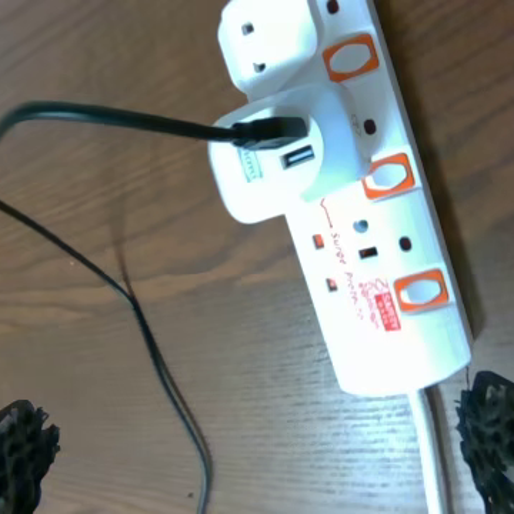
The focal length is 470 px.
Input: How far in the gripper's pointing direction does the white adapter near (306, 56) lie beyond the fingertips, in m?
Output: Approx. 0.154m
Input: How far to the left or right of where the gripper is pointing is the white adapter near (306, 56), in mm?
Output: Right: 30mm
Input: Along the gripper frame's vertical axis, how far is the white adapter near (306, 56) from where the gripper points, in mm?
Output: Up: 66mm
